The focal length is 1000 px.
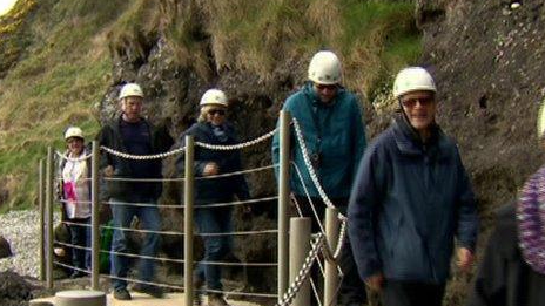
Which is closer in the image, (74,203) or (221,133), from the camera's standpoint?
(221,133)

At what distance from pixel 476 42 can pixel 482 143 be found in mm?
976

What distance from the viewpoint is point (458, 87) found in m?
7.55

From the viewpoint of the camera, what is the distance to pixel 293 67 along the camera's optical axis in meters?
9.52

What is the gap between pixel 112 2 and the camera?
38.8 m

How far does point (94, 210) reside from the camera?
9298 millimetres

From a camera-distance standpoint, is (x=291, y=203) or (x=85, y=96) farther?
(x=85, y=96)

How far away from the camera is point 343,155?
281 inches

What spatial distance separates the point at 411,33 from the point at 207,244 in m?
2.60

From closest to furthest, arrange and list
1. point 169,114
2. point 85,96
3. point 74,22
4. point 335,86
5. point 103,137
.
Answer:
point 335,86 < point 103,137 < point 169,114 < point 85,96 < point 74,22

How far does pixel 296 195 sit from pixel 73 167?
4.63 meters

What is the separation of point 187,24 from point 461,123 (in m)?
4.59

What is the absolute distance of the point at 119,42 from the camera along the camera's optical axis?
1277 cm

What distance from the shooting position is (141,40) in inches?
483

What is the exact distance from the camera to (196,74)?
11061 mm

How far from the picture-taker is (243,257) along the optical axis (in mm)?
9645

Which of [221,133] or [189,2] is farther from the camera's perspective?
[189,2]

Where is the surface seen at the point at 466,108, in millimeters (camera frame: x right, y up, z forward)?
(1452, 333, 7444)

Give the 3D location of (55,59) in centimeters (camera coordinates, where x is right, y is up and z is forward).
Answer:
(-831, 360, 3836)

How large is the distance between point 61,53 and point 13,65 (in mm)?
3084

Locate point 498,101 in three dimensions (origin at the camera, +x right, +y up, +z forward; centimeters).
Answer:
(164, 37, 722)

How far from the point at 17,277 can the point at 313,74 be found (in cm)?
566

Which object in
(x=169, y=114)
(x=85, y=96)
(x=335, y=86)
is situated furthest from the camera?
(x=85, y=96)
